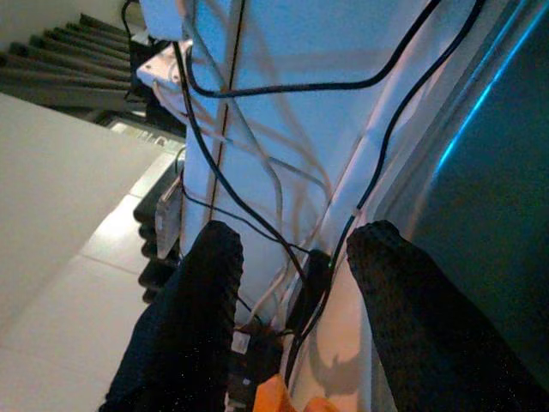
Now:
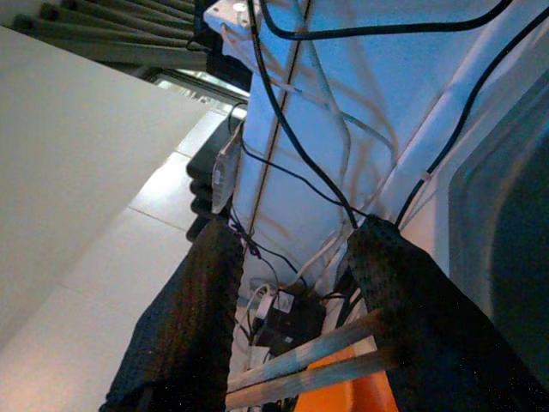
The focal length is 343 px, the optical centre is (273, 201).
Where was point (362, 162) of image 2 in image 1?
[299, 201]
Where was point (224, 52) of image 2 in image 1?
[160, 103]
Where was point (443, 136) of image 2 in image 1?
[367, 175]
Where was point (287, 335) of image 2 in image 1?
[245, 377]
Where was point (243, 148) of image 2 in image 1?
[184, 192]
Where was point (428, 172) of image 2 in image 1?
[358, 207]
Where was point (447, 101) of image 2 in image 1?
[365, 146]
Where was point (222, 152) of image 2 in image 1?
[163, 198]
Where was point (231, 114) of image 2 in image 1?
[177, 158]
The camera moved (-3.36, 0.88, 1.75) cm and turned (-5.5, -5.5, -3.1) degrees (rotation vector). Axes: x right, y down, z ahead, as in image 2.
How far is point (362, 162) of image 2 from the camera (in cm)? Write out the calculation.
Match in image 1: (299, 201)
Lens distortion: small
With the camera's turn undone = (299, 201) rotated by (5.5, 5.5, 3.1) degrees = (334, 170)
Disparity in x = 334 − 362 = -28 px
Pixels from centre = 334 − 273 = 61 px
Depth = (focal length × move right − pixels from centre × move ahead) ÷ disparity = (343 × (-3.36) − 61 × 1.75) ÷ (-28) = (-1152.48 − 106.75) ÷ (-28) = -1259.23 ÷ (-28) = 45.0 cm
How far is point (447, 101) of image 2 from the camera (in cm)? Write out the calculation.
Match in image 1: (365, 146)
Lens distortion: small
With the camera's turn undone = (365, 146) rotated by (5.5, 5.5, 3.1) degrees = (408, 116)
Disparity in x = 408 − 447 = -39 px
Pixels from centre = 408 − 273 = 135 px
Depth = (focal length × move right − pixels from centre × move ahead) ÷ disparity = (343 × (-3.36) − 135 × 1.75) ÷ (-39) = (-1152.48 − 236.25) ÷ (-39) = -1388.73 ÷ (-39) = 35.6 cm
